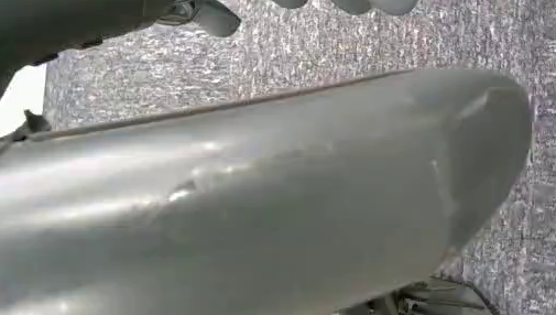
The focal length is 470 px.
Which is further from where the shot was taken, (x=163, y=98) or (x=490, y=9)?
(x=163, y=98)

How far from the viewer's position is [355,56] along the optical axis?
2.183 feet

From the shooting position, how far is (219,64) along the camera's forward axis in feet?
2.67

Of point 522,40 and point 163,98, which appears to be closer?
point 522,40

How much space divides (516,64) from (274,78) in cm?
35.4

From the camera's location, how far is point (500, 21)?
0.55 m

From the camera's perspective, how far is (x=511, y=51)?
0.55 m

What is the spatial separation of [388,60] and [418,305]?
12.72 inches

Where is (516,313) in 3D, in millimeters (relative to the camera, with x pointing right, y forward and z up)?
(278, 549, -181)

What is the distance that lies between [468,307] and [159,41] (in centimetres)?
69.7

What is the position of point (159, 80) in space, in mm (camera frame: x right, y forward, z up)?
(-227, 903, 147)

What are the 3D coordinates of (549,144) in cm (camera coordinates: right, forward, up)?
(31.0, 52.4, 1.4)

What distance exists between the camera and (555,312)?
1.724 ft

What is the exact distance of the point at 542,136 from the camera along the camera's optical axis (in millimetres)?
528

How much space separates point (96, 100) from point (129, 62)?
0.13m

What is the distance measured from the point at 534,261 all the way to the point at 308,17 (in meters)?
0.45

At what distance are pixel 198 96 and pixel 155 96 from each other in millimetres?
114

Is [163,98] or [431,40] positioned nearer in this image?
[431,40]

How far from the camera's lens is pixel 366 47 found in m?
0.65

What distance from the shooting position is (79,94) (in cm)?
105.2

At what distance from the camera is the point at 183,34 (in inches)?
34.15
